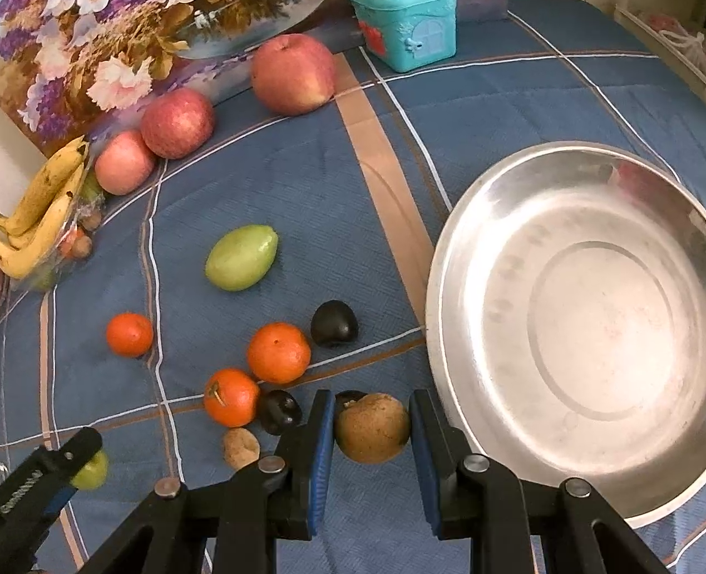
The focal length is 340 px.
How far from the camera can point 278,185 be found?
249 mm

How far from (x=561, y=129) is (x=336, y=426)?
10.26 inches

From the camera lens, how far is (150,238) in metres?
0.27

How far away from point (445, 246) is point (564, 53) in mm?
296

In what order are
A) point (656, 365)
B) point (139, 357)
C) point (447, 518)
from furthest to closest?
1. point (139, 357)
2. point (656, 365)
3. point (447, 518)

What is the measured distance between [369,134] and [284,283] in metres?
0.13

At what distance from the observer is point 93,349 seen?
0.26m

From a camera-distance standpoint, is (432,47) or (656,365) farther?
(432,47)

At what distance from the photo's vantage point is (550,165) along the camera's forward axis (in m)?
0.18

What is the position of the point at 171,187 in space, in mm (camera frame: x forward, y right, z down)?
(290, -177, -99)

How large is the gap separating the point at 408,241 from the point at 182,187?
0.22m

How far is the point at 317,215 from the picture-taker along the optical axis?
0.23 metres

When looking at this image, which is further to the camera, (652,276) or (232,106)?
(232,106)

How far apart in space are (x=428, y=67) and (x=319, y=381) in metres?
0.29

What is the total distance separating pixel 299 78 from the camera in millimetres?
239

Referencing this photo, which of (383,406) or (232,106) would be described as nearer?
(383,406)

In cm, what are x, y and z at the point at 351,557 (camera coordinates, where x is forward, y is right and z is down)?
(15.5, -0.3, 15.8)

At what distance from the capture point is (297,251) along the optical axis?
0.746 ft

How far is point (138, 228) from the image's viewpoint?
0.934 ft

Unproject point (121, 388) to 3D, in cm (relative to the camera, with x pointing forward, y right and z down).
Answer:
(23.3, -19.9, 8.2)

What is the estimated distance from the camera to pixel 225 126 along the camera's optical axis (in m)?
0.30

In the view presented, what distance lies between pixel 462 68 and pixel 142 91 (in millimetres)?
333

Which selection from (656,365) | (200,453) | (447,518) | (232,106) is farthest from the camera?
(232,106)
